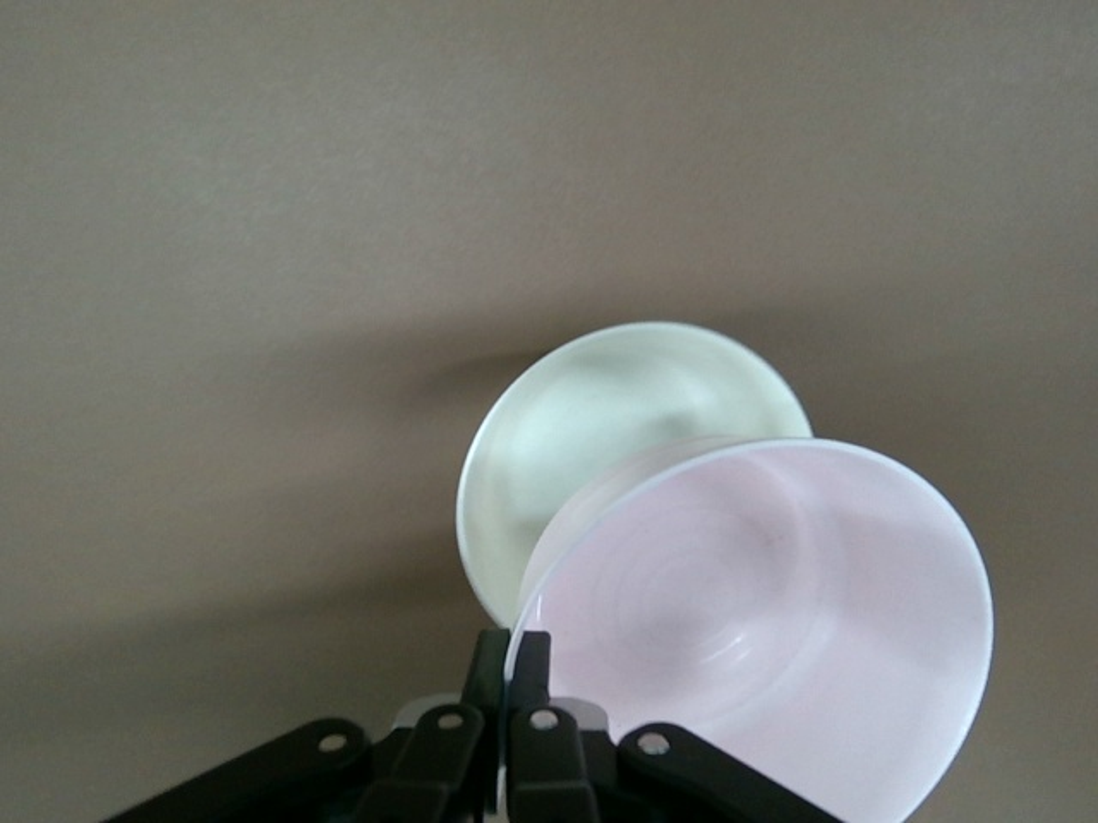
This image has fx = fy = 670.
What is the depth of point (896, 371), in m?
0.265
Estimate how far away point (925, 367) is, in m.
0.266
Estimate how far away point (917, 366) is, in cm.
26.6
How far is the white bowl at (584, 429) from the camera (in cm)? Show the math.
Real span ≈ 12.5 cm
Edge pixels: (457, 537), (750, 349)
Span in the image = √((750 - 457)² + (537 - 349)²) = 348 px
Depth = focal length · real span / span in the image = 670 · 12.5 / 348 = 24.1 cm
